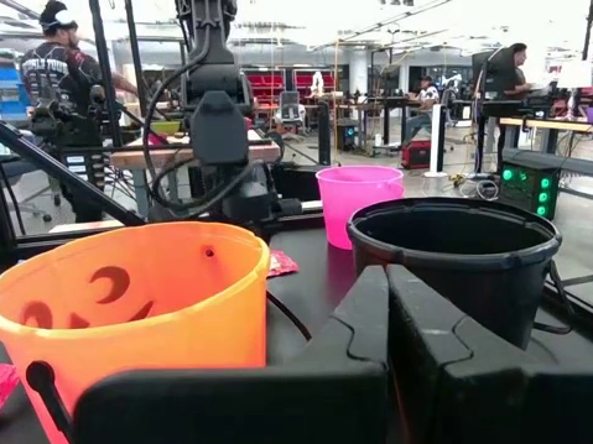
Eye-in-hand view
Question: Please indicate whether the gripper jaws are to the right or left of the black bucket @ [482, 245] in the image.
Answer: left

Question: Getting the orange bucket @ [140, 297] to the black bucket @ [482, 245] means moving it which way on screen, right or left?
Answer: right

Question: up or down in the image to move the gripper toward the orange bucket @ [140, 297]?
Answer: down

